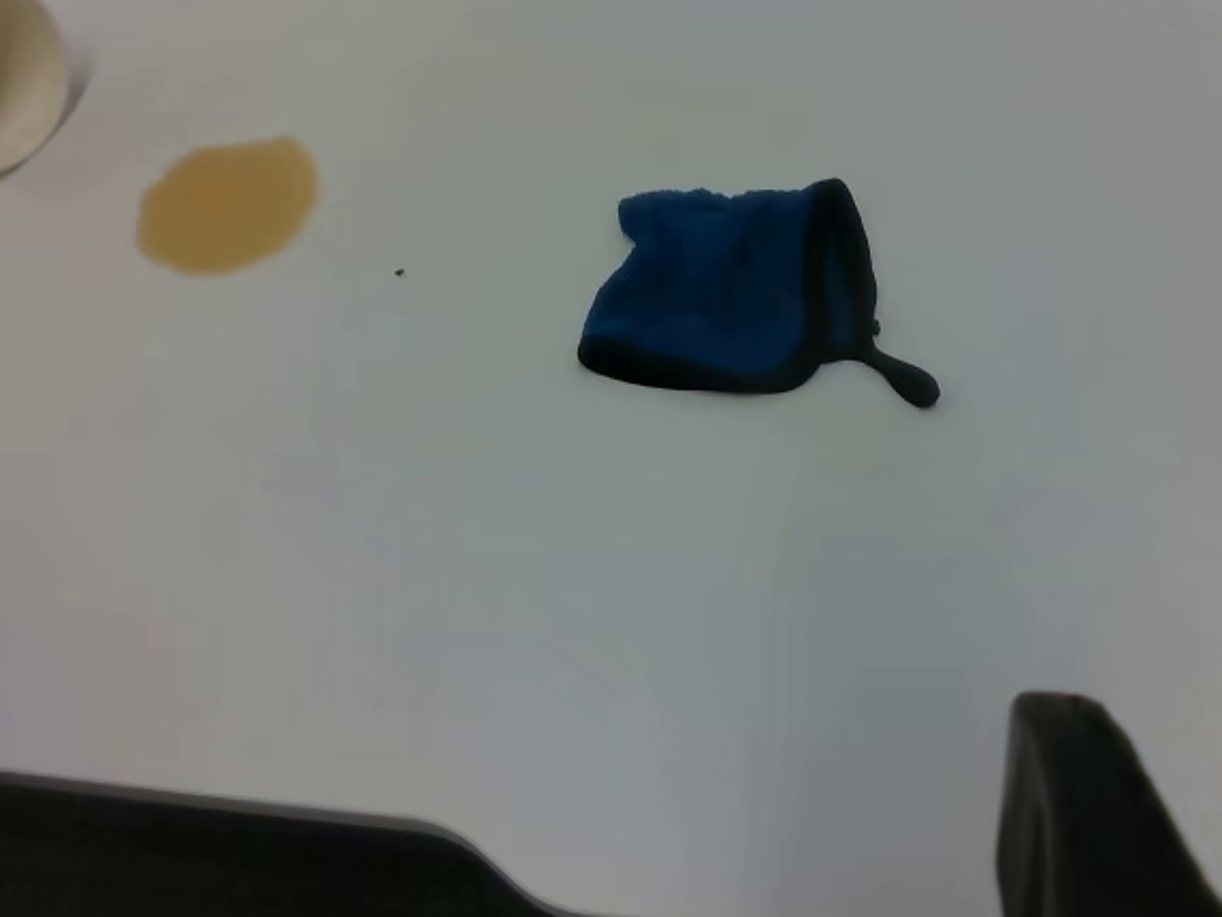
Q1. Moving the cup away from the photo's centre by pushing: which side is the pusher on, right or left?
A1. right

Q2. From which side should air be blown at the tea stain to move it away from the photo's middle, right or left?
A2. right

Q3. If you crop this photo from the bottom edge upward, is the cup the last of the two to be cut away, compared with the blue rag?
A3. yes

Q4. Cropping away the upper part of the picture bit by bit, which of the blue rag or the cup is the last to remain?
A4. the blue rag

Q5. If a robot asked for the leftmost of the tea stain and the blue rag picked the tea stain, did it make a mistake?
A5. no

